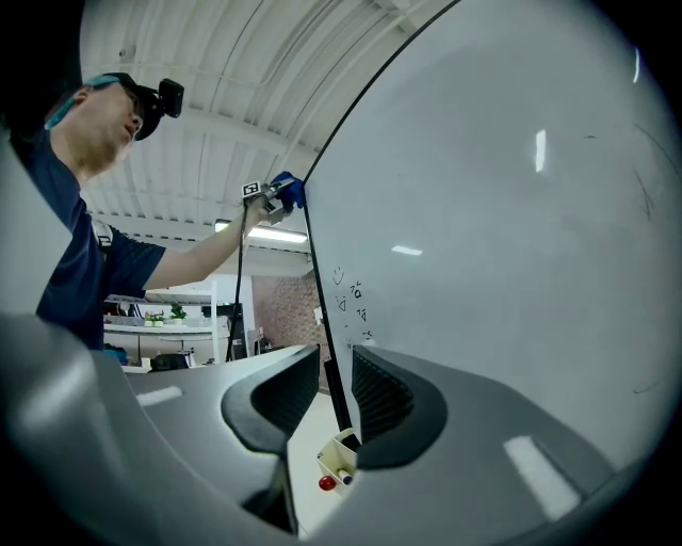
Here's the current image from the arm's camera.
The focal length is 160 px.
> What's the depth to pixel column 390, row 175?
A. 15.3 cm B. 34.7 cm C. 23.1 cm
C.
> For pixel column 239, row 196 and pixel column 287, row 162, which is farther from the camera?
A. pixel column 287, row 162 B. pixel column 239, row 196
B.
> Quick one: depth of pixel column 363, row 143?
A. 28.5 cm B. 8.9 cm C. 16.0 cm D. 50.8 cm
A.
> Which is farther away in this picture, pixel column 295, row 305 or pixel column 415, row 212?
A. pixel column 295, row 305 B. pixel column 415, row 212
A.
